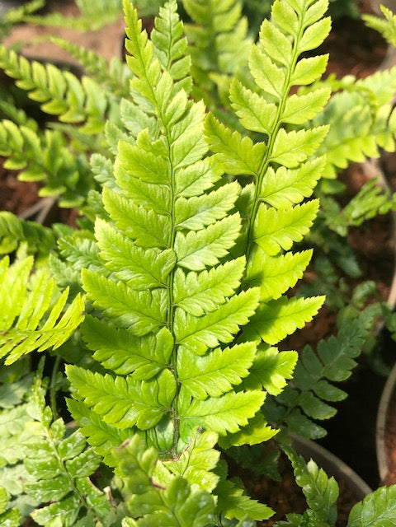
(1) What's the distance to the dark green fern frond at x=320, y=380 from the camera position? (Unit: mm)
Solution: Roughly 510 mm.
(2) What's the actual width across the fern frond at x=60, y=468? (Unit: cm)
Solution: Roughly 4 cm.
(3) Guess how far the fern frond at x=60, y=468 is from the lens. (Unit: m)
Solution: Roughly 0.42 m.
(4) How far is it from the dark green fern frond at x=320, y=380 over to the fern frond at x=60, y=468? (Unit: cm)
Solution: Roughly 18 cm.
